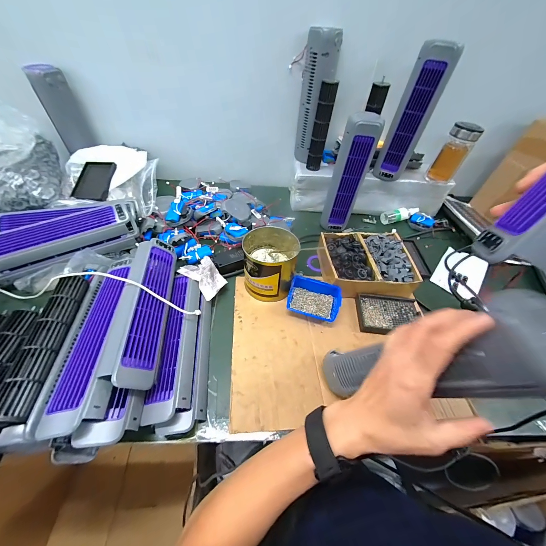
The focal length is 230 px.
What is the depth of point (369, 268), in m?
0.558
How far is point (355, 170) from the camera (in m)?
0.610
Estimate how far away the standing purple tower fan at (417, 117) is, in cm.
62.2
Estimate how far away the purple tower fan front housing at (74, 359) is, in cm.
38.2
